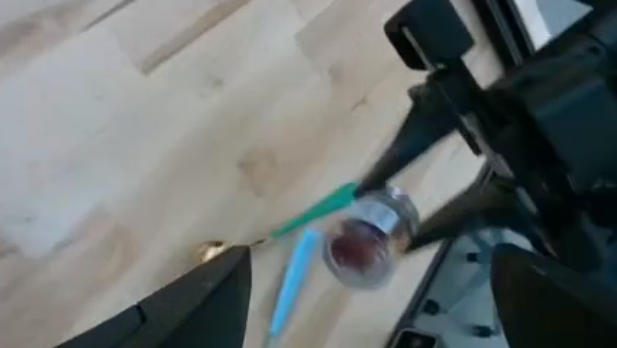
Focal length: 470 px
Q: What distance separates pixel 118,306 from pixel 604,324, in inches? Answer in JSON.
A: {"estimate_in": 11.4}
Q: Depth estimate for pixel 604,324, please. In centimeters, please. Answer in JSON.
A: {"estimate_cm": 6.7}
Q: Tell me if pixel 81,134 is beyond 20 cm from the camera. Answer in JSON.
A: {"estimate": true}
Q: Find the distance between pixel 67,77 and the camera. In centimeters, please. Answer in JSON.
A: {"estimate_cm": 29.6}
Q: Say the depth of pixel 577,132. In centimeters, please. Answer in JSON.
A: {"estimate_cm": 20.4}
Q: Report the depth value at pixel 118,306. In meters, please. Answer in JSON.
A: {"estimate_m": 0.298}
